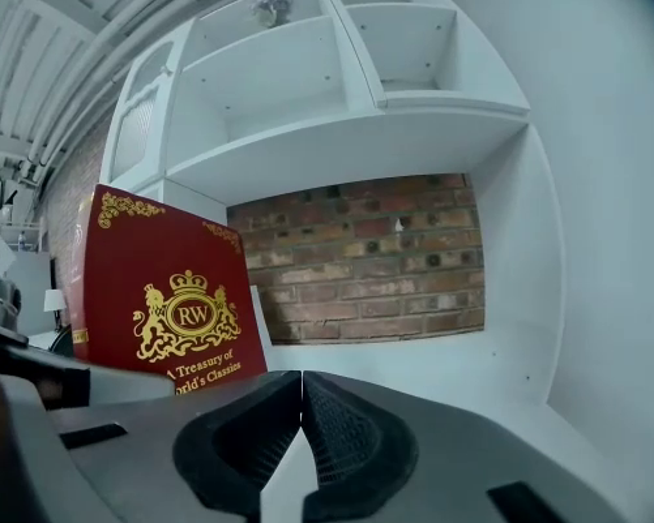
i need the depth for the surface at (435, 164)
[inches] 17.3
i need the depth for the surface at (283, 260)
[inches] 23.7
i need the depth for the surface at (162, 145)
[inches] 12.0
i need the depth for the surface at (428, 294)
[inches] 21.7
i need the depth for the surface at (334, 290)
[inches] 23.0
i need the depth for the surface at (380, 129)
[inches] 12.0
